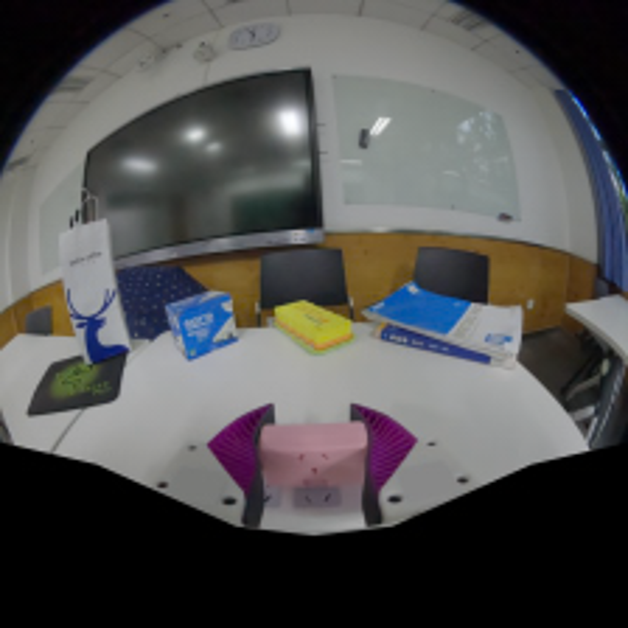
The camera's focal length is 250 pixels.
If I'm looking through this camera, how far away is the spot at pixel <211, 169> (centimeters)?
113.6 cm.
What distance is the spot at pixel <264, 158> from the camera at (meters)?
1.135 m.
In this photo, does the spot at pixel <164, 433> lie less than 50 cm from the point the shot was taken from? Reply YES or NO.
YES.
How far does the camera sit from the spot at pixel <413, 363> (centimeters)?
35.2 cm.
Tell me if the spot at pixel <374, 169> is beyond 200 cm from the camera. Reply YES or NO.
NO.
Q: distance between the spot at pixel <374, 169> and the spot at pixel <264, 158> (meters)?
0.646 m.
